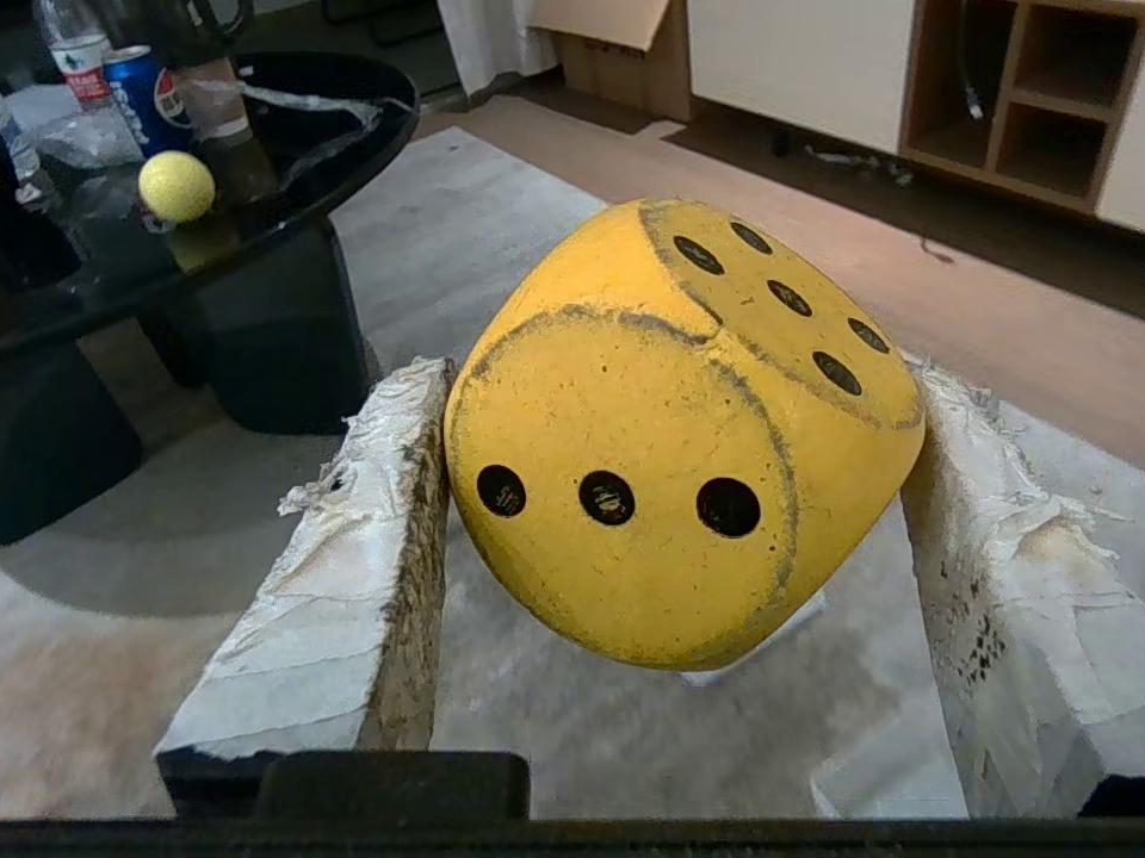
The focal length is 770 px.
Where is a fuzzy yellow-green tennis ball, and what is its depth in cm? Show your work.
Pixel: (175, 187)
Edge pixels: (164, 151), (188, 221)
Size in the image = sqrt((188 - 164)^2 + (221 - 151)^2) = 74 px
True size: about 6.6 cm
Depth = focal length * true size / size in the image = 770 * 6.6 / 74 = 68.7 cm
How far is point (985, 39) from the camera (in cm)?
128.5
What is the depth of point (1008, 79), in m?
1.19
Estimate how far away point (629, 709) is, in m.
0.77
